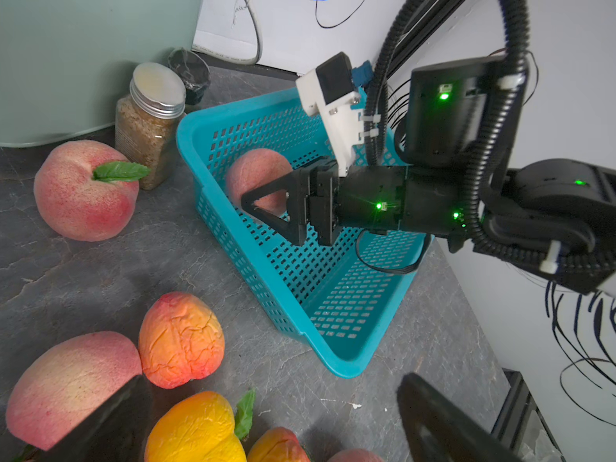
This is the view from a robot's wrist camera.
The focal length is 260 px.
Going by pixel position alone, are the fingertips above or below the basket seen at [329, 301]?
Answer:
Below.
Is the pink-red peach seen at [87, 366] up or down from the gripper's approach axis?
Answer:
down
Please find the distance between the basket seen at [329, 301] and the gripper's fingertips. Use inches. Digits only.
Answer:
10.2
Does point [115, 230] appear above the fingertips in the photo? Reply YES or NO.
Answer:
YES.
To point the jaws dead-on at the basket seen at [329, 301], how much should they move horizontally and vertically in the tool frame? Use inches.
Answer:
2.9 to the right, 5.4 down
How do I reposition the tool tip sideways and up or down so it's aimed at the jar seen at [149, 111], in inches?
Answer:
4.0 to the left, 3.0 up
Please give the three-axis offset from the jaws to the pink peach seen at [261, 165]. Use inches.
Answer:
0.5 to the left, 1.0 up, 8.9 forward
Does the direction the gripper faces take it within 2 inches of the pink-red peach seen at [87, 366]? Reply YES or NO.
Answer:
NO.
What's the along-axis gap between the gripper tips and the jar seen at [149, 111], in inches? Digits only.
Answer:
6.7
